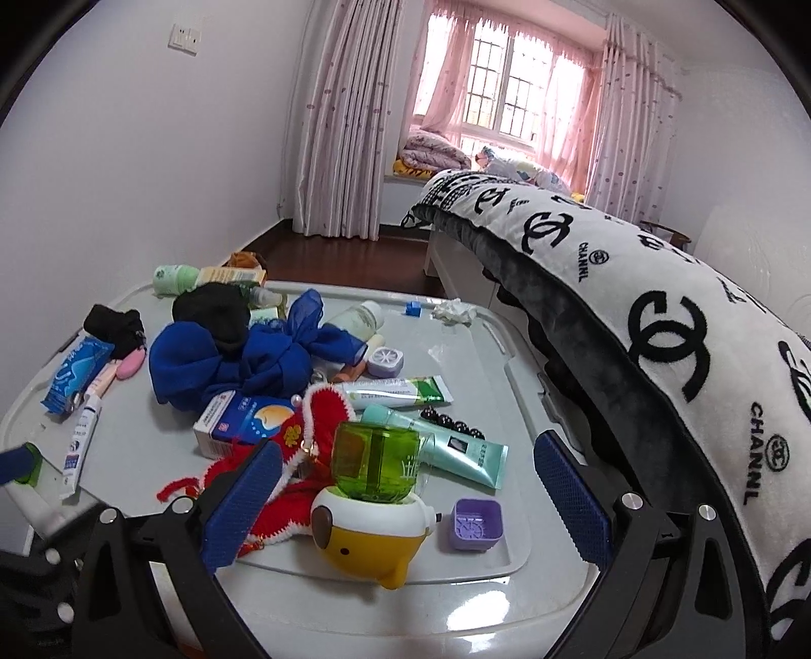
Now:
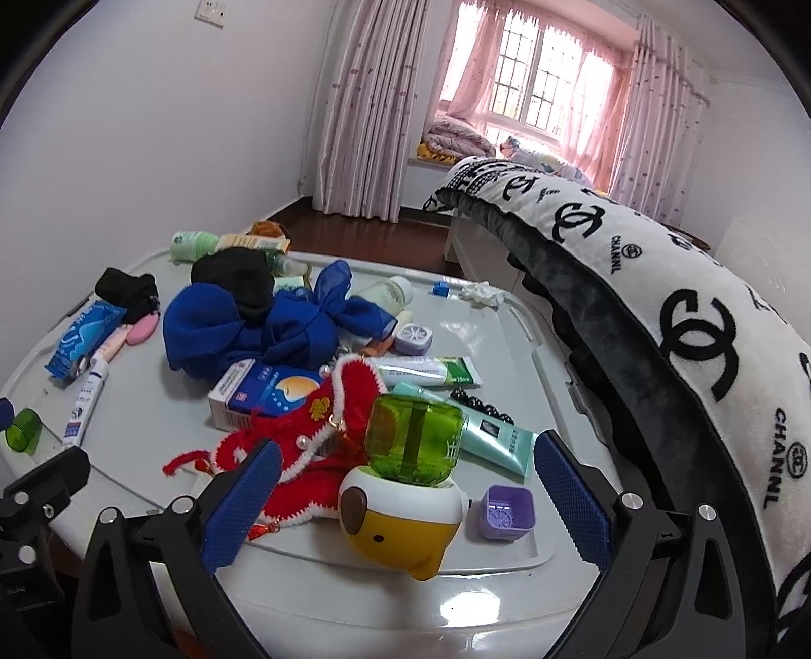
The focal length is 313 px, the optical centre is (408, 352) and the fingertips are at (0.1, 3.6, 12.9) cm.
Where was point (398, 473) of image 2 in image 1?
[362, 492]
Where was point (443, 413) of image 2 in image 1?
[400, 437]
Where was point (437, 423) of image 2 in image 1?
[397, 445]
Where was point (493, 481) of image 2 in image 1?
[462, 494]
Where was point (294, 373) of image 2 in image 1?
[271, 403]
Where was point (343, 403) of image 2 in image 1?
[313, 430]
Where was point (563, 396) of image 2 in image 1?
[535, 407]
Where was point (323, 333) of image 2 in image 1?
[296, 363]
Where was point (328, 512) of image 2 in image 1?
[306, 529]
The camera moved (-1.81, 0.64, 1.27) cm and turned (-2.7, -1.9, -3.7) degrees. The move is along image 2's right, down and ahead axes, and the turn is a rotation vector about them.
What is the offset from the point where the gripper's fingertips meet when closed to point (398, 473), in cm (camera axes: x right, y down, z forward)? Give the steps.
In image 1: (362, 492)
Lens distortion: too large to triangulate
Depth by eye ≈ 13.2 cm
Right of the camera ≈ -0.4 cm
Down from the camera ≈ 5.4 cm
From the fingertips = (right, down, depth) - fingertips = (-0.4, 5.4, 13.2) - (0.1, 3.6, 12.9) = (-0.5, 1.8, 0.3) cm
If I closed now, would that point be between the fingertips? maybe
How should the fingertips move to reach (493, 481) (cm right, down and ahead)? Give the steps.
In image 1: (462, 494)
Lens distortion: too large to triangulate
Depth by eye ≈ 20.3 cm
Right of the camera ≈ 6.1 cm
Down from the camera ≈ 9.2 cm
From the fingertips = (right, down, depth) - fingertips = (6.1, 9.2, 20.3) - (0.1, 3.6, 12.9) = (6.0, 5.6, 7.4) cm
If I closed now, would that point be between the fingertips? no
